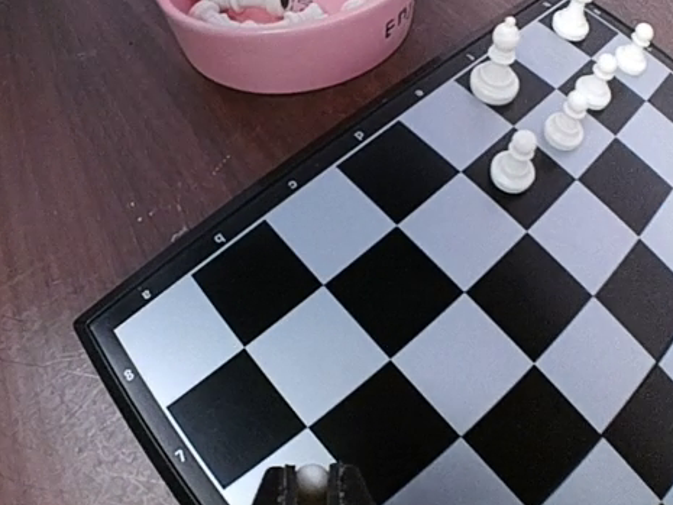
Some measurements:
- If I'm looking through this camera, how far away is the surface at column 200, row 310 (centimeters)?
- The surface at column 200, row 310 sits about 15.5 centimeters away.
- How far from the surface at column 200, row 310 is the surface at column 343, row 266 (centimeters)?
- Roughly 4.9 centimeters.
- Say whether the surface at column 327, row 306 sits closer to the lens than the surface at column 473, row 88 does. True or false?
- True
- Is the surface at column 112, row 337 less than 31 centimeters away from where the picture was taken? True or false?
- True
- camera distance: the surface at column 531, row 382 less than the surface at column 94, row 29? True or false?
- True
